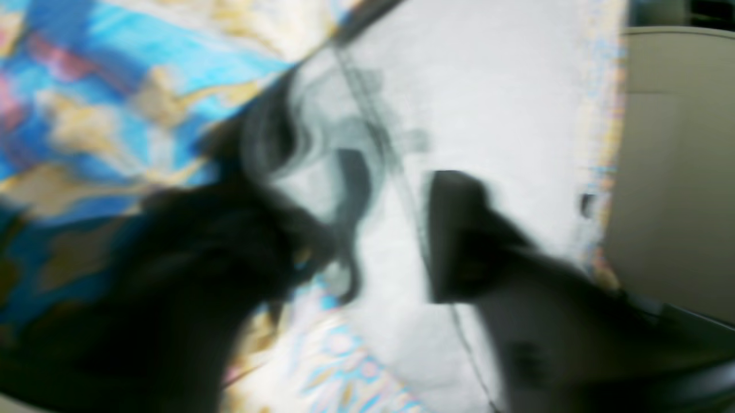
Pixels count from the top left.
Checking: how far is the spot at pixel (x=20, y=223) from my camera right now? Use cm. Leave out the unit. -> 6
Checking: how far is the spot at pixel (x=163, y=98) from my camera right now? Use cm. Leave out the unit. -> 7
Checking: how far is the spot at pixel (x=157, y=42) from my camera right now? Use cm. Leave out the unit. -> 7
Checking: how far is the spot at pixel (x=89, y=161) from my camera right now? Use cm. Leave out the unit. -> 7
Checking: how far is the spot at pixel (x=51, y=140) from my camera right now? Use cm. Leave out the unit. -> 6
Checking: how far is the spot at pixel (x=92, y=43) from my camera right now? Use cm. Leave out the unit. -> 6
